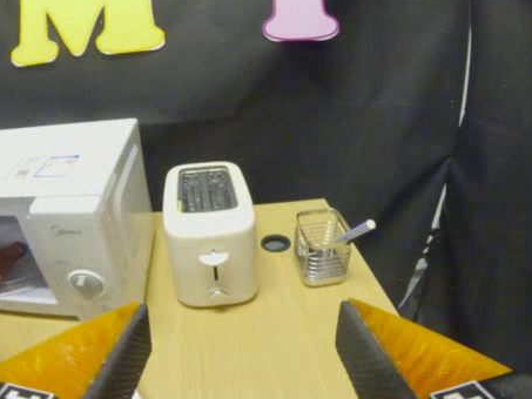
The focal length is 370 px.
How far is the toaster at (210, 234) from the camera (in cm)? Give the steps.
Actual size ~ 11.9 cm
Edges: (166, 237), (255, 231)
Size in the image = sqrt((255 - 166)**2 + (237 - 231)**2) = 89 px
Distance = focal length * actual size / size in the image = 370 * 11.9 / 89 = 49.5 cm
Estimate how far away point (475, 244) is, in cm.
85.0
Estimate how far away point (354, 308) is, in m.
0.127
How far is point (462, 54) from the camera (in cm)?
80.4
